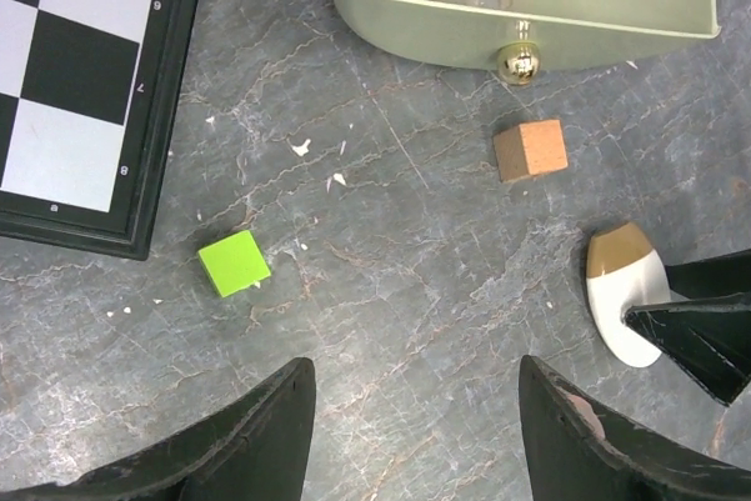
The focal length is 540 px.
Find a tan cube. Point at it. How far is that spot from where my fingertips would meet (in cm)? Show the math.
Where the fingertips would meet: at (415, 369), depth ~ 14.9 cm
Tan cube: at (529, 144), depth ~ 31.1 cm
Ahead = object depth - fingertip depth = 31.1 - 14.9 = 16.2 cm
Right of the fingertips ~ 6.4 cm
Down from the fingertips ~ -10.9 cm
Distance = sqrt(ahead**2 + right**2 + down**2) = sqrt(16.2**2 + 6.4**2 + (-10.9)**2) = 20.5 cm
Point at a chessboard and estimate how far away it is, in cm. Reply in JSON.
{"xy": [33, 84], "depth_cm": 20.4}
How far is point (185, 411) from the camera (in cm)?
26.4
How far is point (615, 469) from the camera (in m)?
0.076
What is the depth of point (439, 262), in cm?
32.1
